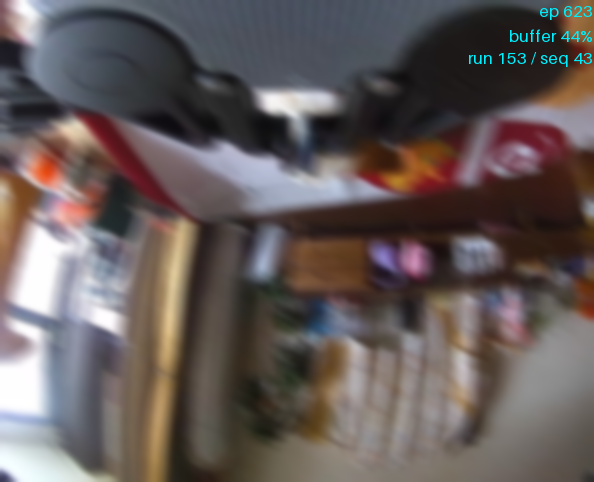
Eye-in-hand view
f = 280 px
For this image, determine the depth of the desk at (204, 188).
57.7 centimeters.
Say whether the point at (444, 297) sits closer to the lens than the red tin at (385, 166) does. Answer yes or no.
No.
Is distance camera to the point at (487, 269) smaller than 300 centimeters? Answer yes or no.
Yes.
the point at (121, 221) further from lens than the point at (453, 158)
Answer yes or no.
Yes.
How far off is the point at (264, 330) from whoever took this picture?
178.3 centimeters.
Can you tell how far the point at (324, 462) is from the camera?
143.8 centimeters.
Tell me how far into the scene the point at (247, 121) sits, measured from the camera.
7.5 centimeters.
